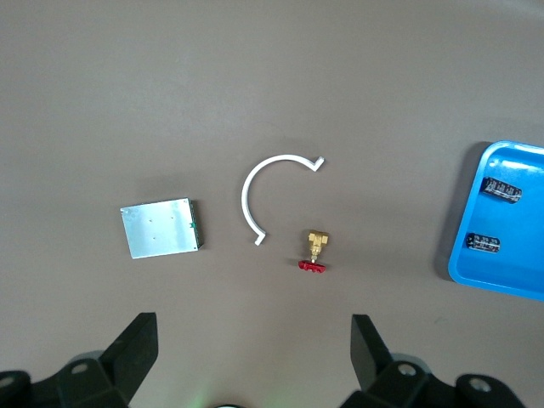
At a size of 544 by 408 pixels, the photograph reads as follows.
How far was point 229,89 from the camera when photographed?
0.590 metres

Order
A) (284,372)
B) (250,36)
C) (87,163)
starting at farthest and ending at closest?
1. (284,372)
2. (87,163)
3. (250,36)

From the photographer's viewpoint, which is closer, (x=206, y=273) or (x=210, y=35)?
(x=210, y=35)

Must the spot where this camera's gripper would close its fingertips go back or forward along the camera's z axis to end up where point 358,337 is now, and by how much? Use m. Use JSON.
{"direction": "back", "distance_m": 0.025}

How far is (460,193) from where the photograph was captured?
0.602 m

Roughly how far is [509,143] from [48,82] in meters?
0.827

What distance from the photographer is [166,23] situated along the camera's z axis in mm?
575

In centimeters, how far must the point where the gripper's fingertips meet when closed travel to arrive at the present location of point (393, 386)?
8.2

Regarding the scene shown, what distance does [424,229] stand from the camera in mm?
616

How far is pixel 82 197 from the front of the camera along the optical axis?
637mm

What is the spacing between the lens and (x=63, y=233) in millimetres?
652

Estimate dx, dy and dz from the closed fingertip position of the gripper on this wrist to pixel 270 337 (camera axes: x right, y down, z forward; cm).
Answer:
(0.2, 20.3, 50.5)

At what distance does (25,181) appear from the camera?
63.7cm

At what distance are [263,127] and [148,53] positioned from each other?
0.245 meters

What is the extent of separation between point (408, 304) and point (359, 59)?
0.467 meters

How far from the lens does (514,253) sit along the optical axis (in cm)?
61.4

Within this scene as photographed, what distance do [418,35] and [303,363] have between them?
2.145 ft

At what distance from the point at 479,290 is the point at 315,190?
1.225 ft

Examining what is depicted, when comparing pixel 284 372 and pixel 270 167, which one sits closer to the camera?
pixel 270 167

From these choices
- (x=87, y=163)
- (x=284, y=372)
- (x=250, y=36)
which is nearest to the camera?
(x=250, y=36)

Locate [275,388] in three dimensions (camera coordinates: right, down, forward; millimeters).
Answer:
(2, 381, 688)

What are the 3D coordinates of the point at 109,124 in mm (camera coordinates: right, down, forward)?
(-309, -155, 611)

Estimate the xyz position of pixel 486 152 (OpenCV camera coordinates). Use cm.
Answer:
(36.0, -9.3, 55.5)

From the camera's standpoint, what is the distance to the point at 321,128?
23.37 inches

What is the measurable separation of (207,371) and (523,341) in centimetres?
63.7

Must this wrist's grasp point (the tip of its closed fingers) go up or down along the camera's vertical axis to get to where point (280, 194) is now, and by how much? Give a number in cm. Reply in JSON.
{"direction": "up", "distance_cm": 8.7}

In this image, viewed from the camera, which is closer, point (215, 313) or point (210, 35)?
point (210, 35)
